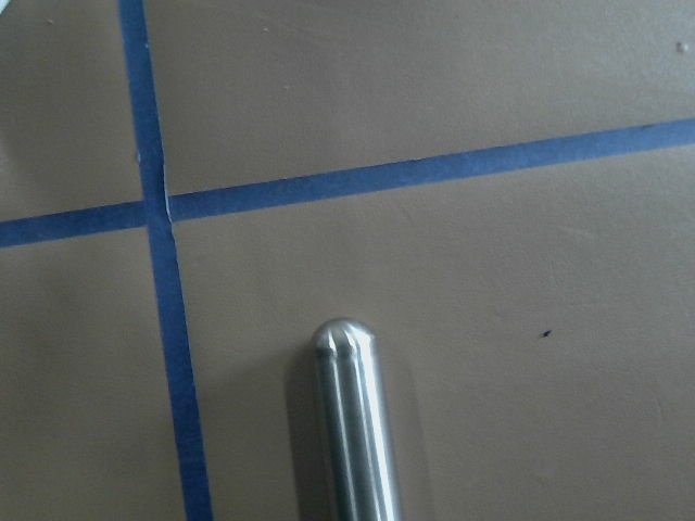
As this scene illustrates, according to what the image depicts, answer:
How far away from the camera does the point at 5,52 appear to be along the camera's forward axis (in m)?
0.192

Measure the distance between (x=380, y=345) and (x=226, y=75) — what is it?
0.385 feet

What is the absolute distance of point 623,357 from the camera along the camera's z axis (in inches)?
7.35

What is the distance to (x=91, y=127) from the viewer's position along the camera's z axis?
19.0cm

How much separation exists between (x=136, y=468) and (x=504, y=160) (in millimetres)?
178

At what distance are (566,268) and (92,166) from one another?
181mm

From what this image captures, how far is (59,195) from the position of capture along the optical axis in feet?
0.621

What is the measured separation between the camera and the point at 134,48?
19.2 cm

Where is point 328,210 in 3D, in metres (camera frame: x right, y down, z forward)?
(-0.007, -0.020, 0.189)

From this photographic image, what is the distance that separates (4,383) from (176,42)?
143mm

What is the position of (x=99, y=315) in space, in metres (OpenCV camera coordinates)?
(-0.092, 0.019, 0.187)

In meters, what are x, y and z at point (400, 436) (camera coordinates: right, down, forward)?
(0.019, 0.064, 0.185)

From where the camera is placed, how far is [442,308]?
187mm

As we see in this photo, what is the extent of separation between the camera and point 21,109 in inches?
7.51

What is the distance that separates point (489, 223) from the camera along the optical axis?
0.189 meters

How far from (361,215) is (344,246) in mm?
13

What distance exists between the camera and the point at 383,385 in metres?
0.177
